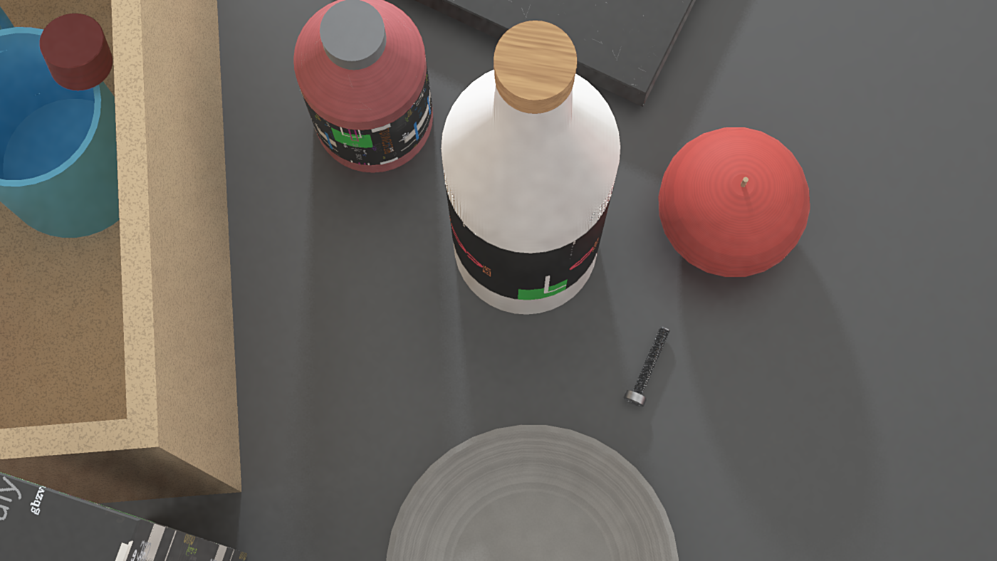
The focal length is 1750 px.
What's the range from the camera to the cylinder near (76, 51), in centimetres?
=> 80.5
If I'm looking through this camera, how far away is the bottle near (529, 173), in centimetres?
=> 70.2
How far would I have to move to get from the bottle near (529, 173) to the cylinder near (76, 51) in a straight line, in centimetres?
=> 23.9
Can you measure the bolt near (646, 369) to the surface at (85, 25), in centimetres?
=> 32.8
Where along the depth axis is the surface at (775, 258), counting from the camera, in centimetres?
=> 87.7
Give me the range from the camera to the surface at (26, 228). (Unit: centimetres)
=> 92.5
